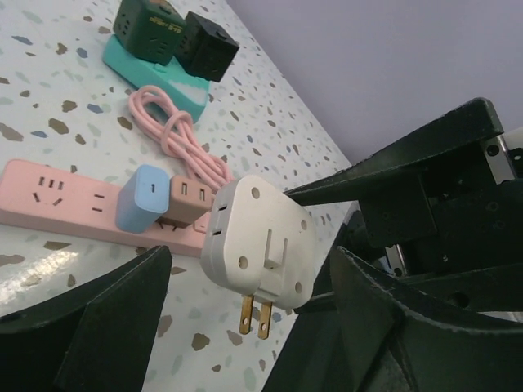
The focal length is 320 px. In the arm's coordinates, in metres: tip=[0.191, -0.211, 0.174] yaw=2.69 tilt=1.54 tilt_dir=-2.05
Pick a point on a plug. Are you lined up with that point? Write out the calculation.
Plug: pixel (258, 249)
Spot straight below the gripper: (249, 251)
Error right in the image ≈ 0.002 m
Error up in the image ≈ 0.000 m
Image right, in the arm's axes = (cos(yaw), sin(yaw)) = (cos(2.69), sin(2.69)) = (-0.900, 0.436)
Image up, in the arm's axes = (-sin(yaw), cos(yaw)) = (-0.436, -0.900)
Move = error right × image right + error up × image up = 0.002 × (-0.900, 0.436) + 0.000 × (-0.436, -0.900) = (-0.002, 0.001) m
Goal = tip + move = (0.191, -0.211) + (-0.002, 0.001) = (0.189, -0.210) m
Length of the move = √((-0.002)² + 0.001²) = 0.002 m
Lined up (within 0.02 m)? 0.002 < 0.02, so yes
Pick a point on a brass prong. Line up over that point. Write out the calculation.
Brass prong: pixel (248, 302)
Spot straight below the gripper: (249, 251)
Error right in the image ≈ 0.009 m
Error up in the image ≈ -0.019 m
Image right, in the arm's axes = (cos(yaw), sin(yaw)) = (cos(2.69), sin(2.69)) = (-0.900, 0.436)
Image up, in the arm's axes = (-sin(yaw), cos(yaw)) = (-0.436, -0.900)
Move = error right × image right + error up × image up = 0.009 × (-0.900, 0.436) + (-0.019) × (-0.436, -0.900) = (0.000, 0.021) m
Goal = tip + move = (0.191, -0.211) + (0.000, 0.021) = (0.191, -0.190) m
Length of the move = √(0.000² + 0.021²) = 0.021 m
Lined up to begin with (within 0.02 m)? 0.021 ≥ 0.02, so no
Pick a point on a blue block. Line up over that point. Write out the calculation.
Blue block: pixel (144, 196)
Spot straight below the gripper: (249, 251)
Error right in the image ≈ -0.027 m
Error up in the image ≈ 0.083 m
Image right, in the arm's axes = (cos(yaw), sin(yaw)) = (cos(2.69), sin(2.69)) = (-0.900, 0.436)
Image up, in the arm's axes = (-sin(yaw), cos(yaw)) = (-0.436, -0.900)
Move = error right × image right + error up × image up = -0.027 × (-0.900, 0.436) + 0.083 × (-0.436, -0.900) = (-0.012, -0.086) m
Goal = tip + move = (0.191, -0.211) + (-0.012, -0.086) = (0.179, -0.297) m
Length of the move = √((-0.012)² + (-0.086)²) = 0.087 m
Lined up to begin with (within 0.02 m)? 0.087 ≥ 0.02, so no
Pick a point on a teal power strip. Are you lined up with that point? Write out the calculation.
Teal power strip: pixel (188, 90)
Spot straight below the gripper: (249, 251)
Error right in the image ≈ -0.010 m
Error up in the image ≈ 0.277 m
Image right, in the arm's axes = (cos(yaw), sin(yaw)) = (cos(2.69), sin(2.69)) = (-0.900, 0.436)
Image up, in the arm's axes = (-sin(yaw), cos(yaw)) = (-0.436, -0.900)
Move = error right × image right + error up × image up = -0.010 × (-0.900, 0.436) + 0.277 × (-0.436, -0.900) = (-0.112, -0.254) m
Goal = tip + move = (0.191, -0.211) + (-0.112, -0.254) = (0.079, -0.465) m
Length of the move = √((-0.112)² + (-0.254)²) = 0.278 m
Lined up (within 0.02 m)? 0.278 ≥ 0.02, so no
